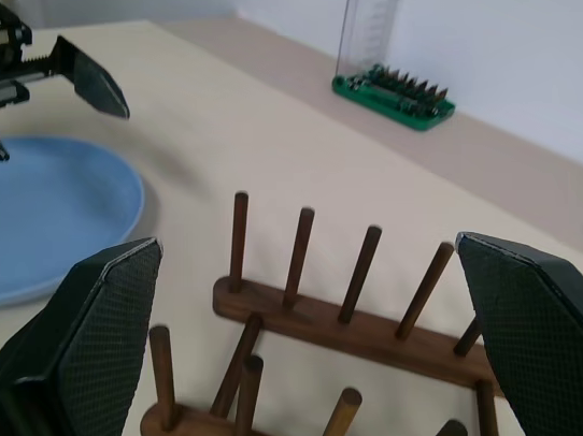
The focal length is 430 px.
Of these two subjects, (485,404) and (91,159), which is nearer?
(485,404)

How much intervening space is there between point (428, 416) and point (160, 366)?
164 millimetres

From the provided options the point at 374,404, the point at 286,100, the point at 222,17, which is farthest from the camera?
the point at 222,17

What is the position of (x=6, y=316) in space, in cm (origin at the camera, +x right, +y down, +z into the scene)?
(-17.5, 6.1, 25.0)

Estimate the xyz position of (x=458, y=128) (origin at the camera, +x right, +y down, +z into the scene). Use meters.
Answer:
(0.230, -0.124, 0.594)

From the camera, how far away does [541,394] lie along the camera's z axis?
0.239ft

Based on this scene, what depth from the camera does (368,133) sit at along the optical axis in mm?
535

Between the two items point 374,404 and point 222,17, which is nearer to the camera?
point 374,404

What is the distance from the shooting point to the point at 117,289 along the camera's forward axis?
75 mm

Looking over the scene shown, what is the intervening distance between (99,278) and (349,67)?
25.79 inches

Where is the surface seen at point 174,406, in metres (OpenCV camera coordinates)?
(-0.058, 0.094, 0.205)

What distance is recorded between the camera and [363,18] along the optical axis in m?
0.632

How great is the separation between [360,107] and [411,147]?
0.112 meters

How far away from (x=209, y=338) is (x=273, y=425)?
0.067m

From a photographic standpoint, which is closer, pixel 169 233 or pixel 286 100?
pixel 169 233

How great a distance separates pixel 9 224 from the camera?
0.302 m

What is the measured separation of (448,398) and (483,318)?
0.631 ft

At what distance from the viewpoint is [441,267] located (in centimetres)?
22.4

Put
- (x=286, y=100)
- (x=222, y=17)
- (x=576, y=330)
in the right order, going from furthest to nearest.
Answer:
(x=222, y=17) > (x=286, y=100) > (x=576, y=330)

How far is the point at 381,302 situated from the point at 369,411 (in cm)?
8.6

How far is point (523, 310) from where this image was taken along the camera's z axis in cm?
7.8

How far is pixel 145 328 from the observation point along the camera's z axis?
90 mm

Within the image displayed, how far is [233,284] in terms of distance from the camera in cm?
27.1
